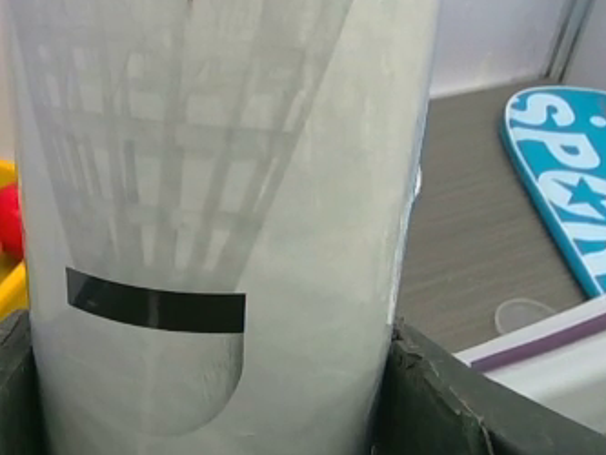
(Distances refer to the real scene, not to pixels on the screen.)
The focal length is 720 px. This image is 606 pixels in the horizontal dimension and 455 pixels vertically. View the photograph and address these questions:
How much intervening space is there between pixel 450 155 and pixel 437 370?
2.716ft

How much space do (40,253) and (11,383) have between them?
2.2cm

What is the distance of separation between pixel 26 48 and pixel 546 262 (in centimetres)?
73.4

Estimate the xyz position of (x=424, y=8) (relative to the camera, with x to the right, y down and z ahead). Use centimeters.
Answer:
(1.6, -2.9, 9.6)

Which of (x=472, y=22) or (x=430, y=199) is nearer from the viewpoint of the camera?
(x=430, y=199)

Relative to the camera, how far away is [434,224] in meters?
0.794

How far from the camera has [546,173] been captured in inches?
34.36

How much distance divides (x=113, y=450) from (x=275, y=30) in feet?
0.217

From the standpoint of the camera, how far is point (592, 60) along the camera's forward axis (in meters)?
1.110

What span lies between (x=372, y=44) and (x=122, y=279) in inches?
1.75

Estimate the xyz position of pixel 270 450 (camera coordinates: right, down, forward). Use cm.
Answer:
(-0.5, 3.3, 10.5)

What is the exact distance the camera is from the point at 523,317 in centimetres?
69.1

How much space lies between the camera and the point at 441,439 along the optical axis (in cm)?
9.8

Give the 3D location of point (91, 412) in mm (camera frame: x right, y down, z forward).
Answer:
(-32, 28, 105)

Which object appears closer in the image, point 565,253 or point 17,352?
point 17,352

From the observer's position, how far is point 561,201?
83.1cm

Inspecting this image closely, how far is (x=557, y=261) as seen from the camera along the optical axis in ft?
2.520

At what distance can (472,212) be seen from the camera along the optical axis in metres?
0.821

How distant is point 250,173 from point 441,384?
0.137ft

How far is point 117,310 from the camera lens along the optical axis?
0.317ft

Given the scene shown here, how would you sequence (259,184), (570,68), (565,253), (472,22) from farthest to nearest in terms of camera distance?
(570,68) > (472,22) > (565,253) > (259,184)

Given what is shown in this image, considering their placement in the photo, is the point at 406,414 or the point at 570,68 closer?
the point at 406,414

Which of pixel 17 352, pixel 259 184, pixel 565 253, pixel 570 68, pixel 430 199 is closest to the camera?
pixel 259 184
